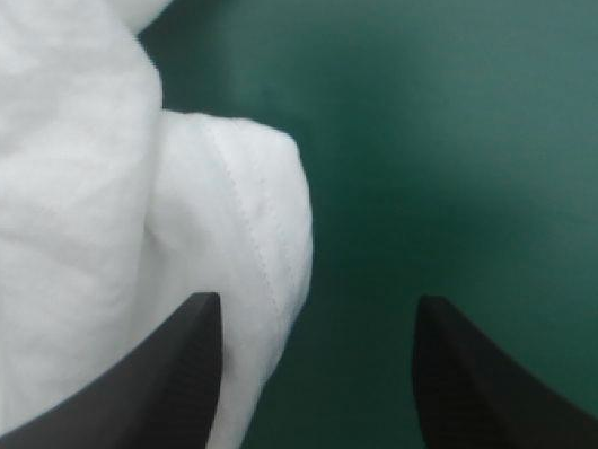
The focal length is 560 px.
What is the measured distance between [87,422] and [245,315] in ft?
0.186

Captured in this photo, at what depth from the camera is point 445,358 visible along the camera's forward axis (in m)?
0.099

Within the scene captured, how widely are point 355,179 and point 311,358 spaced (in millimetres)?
53

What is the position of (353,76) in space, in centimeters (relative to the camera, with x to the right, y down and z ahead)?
(1.4, -3.8, 14.0)

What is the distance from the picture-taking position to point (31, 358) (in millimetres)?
125

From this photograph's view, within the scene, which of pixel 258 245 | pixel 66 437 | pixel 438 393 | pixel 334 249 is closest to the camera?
pixel 66 437

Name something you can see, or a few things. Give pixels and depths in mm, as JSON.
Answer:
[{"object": "T-shirt", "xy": [232, 225], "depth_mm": 123}]

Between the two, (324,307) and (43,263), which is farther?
(324,307)

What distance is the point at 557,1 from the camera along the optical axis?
0.131 metres

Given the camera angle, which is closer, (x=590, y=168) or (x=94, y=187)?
(x=94, y=187)

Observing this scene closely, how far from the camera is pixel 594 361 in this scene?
0.501 ft

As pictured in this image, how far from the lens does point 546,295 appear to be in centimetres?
14.9

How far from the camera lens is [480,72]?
137 millimetres

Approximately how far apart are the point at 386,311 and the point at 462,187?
0.040 meters

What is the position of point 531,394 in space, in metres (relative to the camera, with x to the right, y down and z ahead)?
(0.034, 0.025, 0.083)

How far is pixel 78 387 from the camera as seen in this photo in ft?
0.422

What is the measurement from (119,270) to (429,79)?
0.087 metres

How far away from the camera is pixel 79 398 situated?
0.080 metres
